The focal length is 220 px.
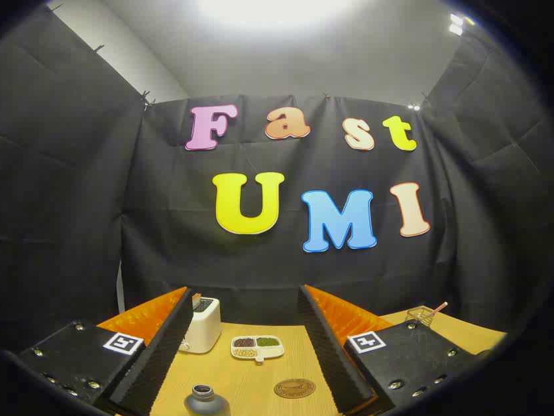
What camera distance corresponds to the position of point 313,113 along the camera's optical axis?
1.036m

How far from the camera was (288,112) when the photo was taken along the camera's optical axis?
3.365ft

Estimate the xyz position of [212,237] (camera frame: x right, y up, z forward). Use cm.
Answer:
(-25.7, -13.9, 83.6)

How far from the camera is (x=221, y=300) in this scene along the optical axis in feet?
2.541

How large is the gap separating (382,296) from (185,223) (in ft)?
3.060

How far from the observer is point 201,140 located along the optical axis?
0.956m

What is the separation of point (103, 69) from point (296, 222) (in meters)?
1.293

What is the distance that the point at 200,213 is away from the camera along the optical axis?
85.8cm

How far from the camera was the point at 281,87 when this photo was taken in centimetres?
191.2

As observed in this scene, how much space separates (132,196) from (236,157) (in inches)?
21.08

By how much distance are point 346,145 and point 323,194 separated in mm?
325

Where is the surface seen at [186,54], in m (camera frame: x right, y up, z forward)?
(-0.797, 1.703, 1.442)

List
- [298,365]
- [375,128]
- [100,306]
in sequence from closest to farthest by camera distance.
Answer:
1. [298,365]
2. [100,306]
3. [375,128]

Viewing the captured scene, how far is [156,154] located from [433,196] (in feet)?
4.772

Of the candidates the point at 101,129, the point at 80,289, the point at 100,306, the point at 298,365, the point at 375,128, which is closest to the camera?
the point at 298,365

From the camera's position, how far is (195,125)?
0.979 meters

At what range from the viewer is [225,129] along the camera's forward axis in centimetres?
98.0

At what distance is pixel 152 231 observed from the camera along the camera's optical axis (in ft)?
2.698

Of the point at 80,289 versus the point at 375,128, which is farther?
the point at 375,128

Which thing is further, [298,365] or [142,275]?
[142,275]

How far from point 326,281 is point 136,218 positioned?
87.8cm

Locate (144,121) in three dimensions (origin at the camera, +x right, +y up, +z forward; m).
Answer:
(-0.727, 0.564, 0.966)
